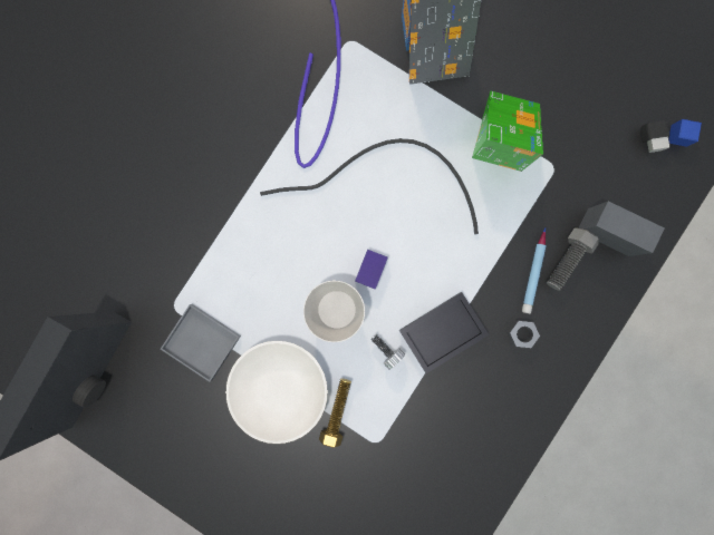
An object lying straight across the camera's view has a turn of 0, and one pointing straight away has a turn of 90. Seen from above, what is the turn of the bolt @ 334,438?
roughly 75 deg
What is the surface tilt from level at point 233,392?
roughly 55 deg
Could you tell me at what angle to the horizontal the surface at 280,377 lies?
roughly 0 deg
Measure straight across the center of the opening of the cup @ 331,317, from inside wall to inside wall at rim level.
roughly 7.1 centimeters
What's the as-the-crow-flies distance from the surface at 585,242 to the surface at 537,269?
roughly 6.4 centimeters
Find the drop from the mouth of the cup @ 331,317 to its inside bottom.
roughly 4.9 centimeters
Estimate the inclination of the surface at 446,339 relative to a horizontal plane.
roughly 0 deg
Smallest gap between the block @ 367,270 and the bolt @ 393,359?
roughly 5.6 centimeters
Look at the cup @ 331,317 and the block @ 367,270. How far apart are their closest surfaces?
roughly 1.4 centimeters
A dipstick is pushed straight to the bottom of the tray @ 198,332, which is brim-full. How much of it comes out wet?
roughly 0.9 centimeters
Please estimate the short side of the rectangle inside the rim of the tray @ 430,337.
roughly 5.1 centimeters
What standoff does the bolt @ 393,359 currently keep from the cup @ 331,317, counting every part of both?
roughly 2.8 centimeters
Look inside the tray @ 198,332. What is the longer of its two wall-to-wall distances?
roughly 7.4 centimeters
